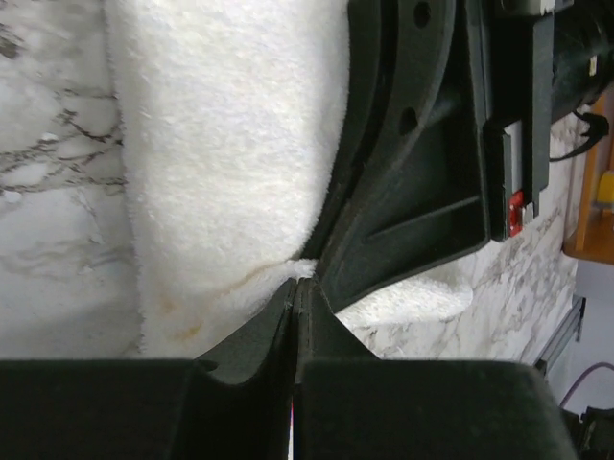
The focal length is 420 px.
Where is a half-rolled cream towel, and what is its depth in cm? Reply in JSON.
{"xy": [231, 67], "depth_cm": 12.8}
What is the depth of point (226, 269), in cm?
14.0
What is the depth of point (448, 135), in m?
0.153
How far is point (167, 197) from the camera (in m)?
0.125
